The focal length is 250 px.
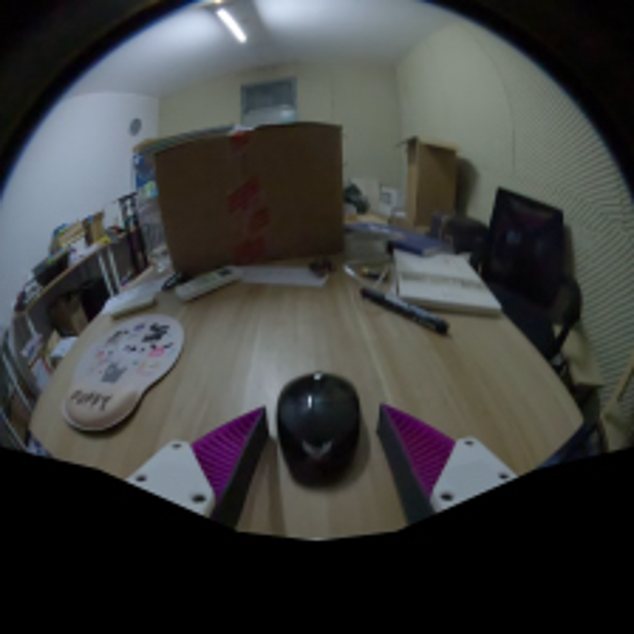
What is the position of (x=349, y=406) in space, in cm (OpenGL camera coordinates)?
(2.3, -6.4, -16.9)

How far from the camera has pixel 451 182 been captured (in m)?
1.66

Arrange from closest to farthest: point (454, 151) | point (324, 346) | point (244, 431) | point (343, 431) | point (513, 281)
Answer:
point (244, 431) → point (343, 431) → point (324, 346) → point (513, 281) → point (454, 151)

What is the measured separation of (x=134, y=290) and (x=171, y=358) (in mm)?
380

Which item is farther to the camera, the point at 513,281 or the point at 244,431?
the point at 513,281

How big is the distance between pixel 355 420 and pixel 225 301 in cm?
31.6

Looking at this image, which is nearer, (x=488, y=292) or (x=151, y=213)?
(x=488, y=292)

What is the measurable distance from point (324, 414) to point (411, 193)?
7.597 feet

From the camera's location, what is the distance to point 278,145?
1.368ft

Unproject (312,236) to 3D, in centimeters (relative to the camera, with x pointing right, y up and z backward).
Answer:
(-1.1, 18.2, -54.4)

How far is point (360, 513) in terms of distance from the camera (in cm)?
12.5

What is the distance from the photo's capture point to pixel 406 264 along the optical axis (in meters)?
0.46

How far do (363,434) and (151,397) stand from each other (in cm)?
22.5

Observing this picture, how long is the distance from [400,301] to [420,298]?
1.35 inches

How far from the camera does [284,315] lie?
35.1 centimetres

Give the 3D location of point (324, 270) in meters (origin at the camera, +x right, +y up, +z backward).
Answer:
(0.013, 0.088, -0.470)

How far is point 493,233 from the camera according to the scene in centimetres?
99.4

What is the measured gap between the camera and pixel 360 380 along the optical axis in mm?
239

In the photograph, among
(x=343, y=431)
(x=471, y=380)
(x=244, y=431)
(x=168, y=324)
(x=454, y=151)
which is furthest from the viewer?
(x=454, y=151)

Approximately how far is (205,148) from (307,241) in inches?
12.65

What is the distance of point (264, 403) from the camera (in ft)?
0.72

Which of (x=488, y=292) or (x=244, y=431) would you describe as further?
(x=488, y=292)

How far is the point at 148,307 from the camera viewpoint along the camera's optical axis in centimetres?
40.8
